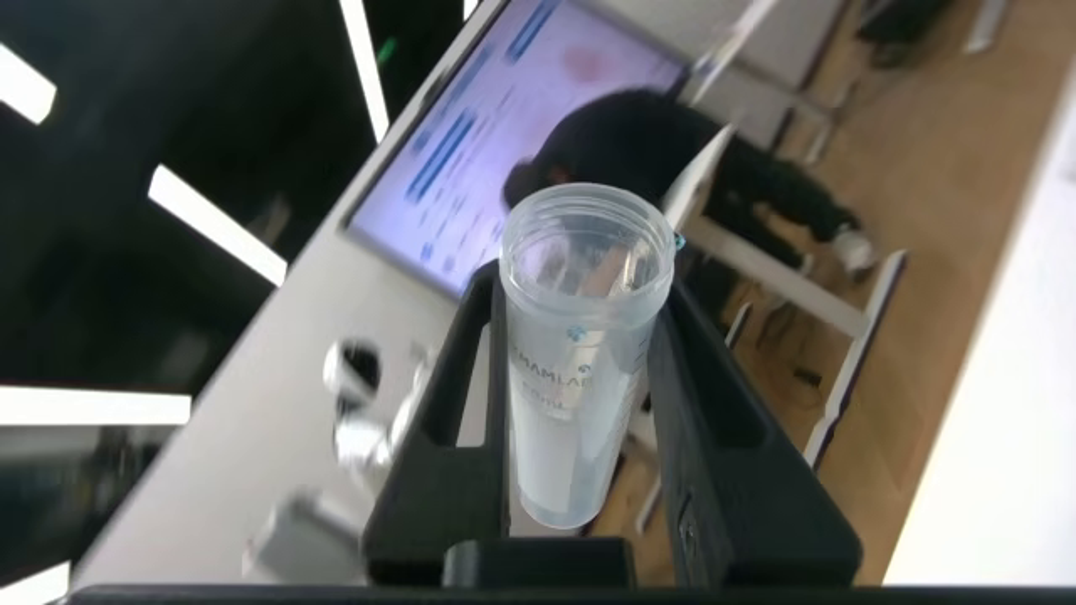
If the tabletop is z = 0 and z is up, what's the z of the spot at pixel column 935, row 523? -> 0 in
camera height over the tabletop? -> 11 in
